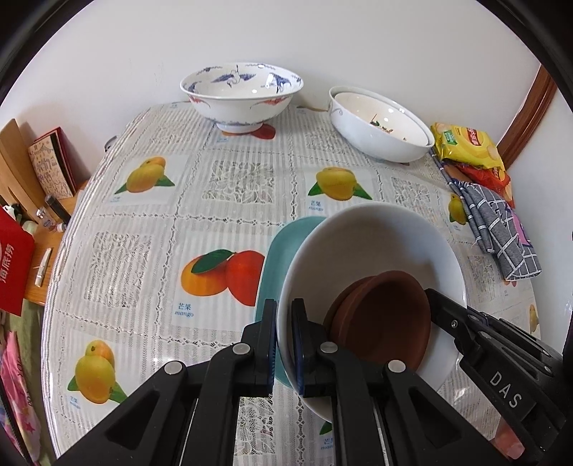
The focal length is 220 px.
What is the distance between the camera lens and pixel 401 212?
0.387 ft

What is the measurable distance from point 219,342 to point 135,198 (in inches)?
7.59

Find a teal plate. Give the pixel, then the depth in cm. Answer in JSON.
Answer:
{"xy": [283, 251], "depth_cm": 17.0}

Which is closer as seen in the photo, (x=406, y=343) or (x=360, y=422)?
(x=360, y=422)

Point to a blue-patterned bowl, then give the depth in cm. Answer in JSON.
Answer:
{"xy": [240, 93], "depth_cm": 31.3}

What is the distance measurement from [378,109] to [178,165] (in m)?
0.38

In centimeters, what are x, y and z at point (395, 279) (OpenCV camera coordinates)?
(6.3, 1.7, 11.1)

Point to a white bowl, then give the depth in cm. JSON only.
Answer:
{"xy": [376, 244], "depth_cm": 13.1}

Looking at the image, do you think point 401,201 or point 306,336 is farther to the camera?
point 401,201

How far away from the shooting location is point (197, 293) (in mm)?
181

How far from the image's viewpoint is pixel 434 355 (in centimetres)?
10.6

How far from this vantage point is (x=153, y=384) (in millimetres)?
54

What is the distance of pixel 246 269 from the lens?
0.20 meters

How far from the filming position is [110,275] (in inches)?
6.74

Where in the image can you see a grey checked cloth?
[498, 229]

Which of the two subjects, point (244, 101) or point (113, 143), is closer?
point (244, 101)

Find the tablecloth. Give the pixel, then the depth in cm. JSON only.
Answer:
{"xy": [143, 215], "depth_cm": 20.7}

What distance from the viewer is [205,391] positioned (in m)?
0.05

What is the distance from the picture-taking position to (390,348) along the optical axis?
0.11 metres

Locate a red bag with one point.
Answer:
(14, 265)

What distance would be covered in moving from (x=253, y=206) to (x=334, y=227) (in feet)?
0.44

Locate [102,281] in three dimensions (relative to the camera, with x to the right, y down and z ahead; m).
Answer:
(-0.183, 0.032, 0.166)

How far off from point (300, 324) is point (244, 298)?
0.346 ft
